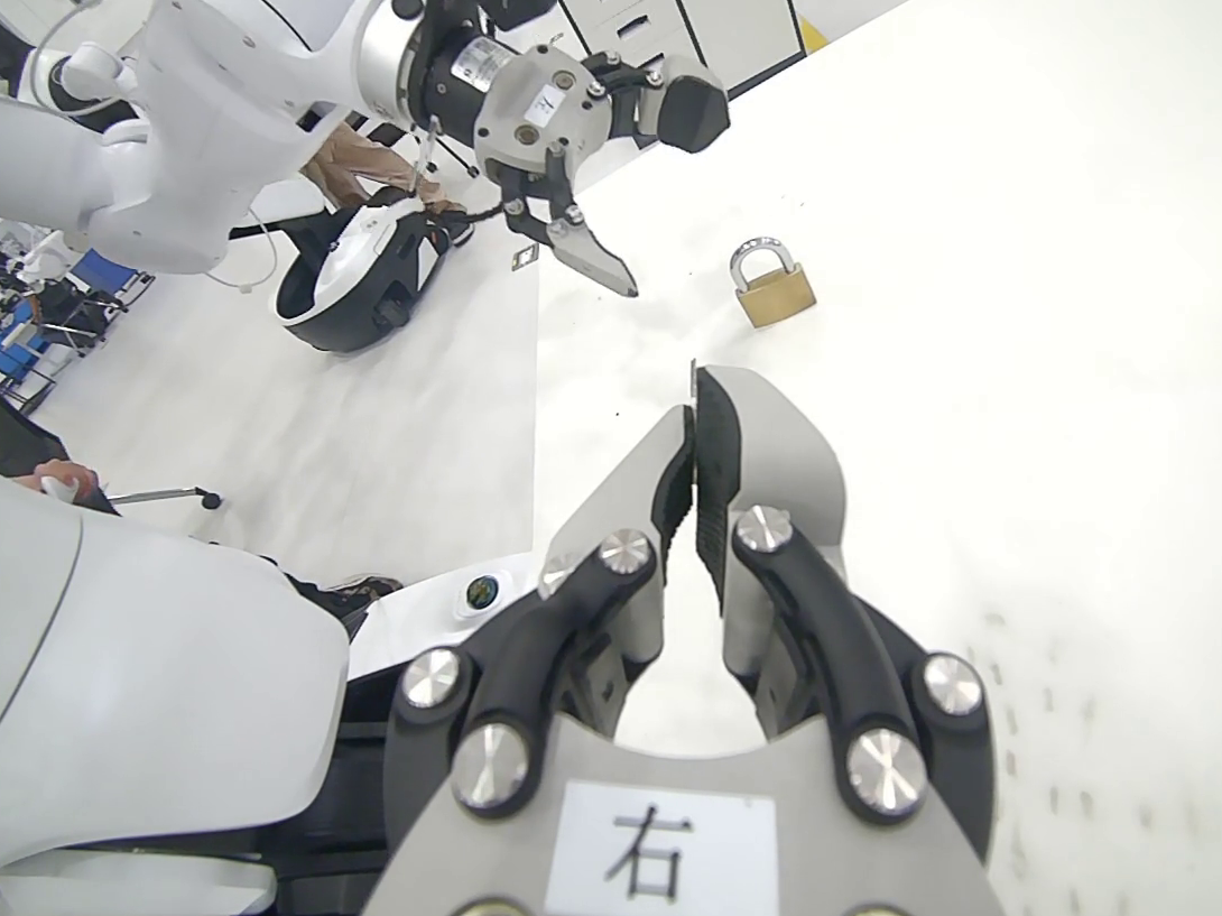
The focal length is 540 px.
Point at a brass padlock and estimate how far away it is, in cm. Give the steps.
Location: (781, 293)
Endpoints: (736, 295), (796, 265)
Span in the image = √((796 - 736)² + (295 - 265)²) = 67 px
Real span ≈ 4.0 cm
Depth = focal length · real span / span in the image = 540 · 4.0 / 67 = 32.2 cm
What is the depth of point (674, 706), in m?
0.247
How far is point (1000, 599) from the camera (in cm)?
21.1
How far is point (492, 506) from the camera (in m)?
1.271
